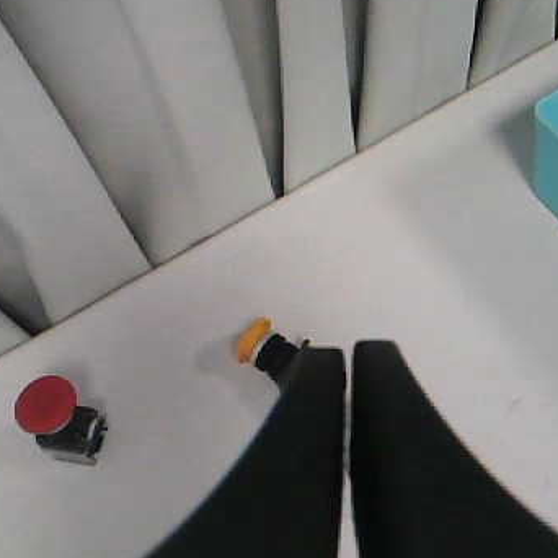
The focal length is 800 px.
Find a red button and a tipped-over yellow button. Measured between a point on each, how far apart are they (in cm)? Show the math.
Red button: pixel (44, 407), depth: about 51.3 cm
Tipped-over yellow button: pixel (258, 330), depth: about 58.0 cm
Gap in the image plane: about 13.1 cm
Depth gap = 58.0 - 51.3 = 6.7 cm
Total distance = sqrt(gap in the image plane^2 + depth gap^2) = sqrt(13.1^2 + 6.7^2) = 14.7 cm
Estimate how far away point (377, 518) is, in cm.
8.4
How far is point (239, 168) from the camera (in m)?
0.619
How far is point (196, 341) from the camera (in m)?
0.614
